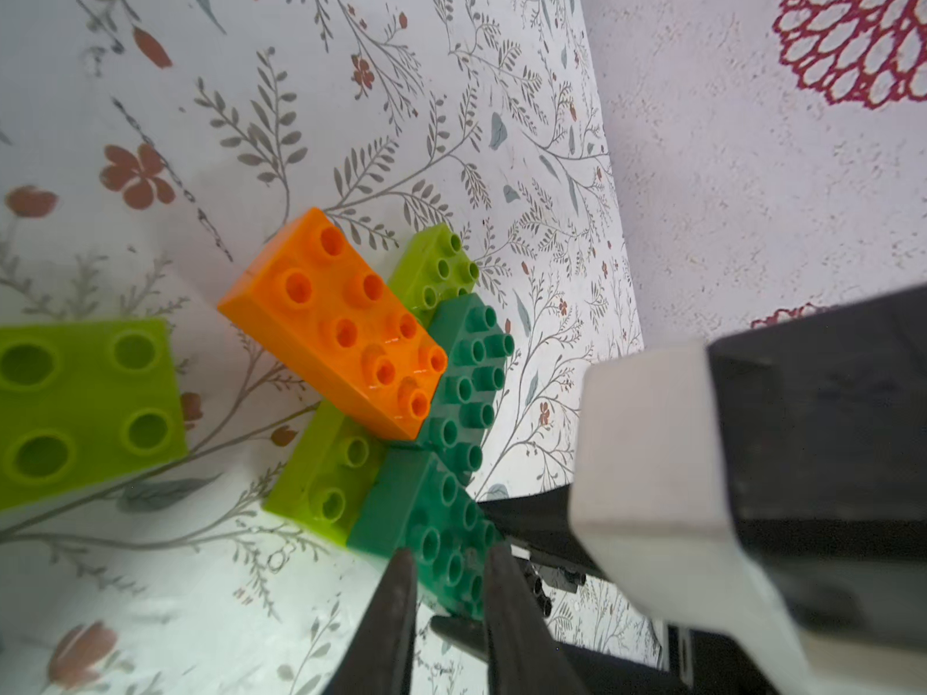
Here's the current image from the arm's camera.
With respect to the fingers, the lime green lego brick at pixel (53, 403) is located on the left.
The up/down move of the end effector in its own frame that lines it up with the lime green lego brick at pixel (53, 403) is 4 centimeters up.
The gripper's remaining advance to be level with the orange brick at pixel (307, 300) is 3 centimeters.
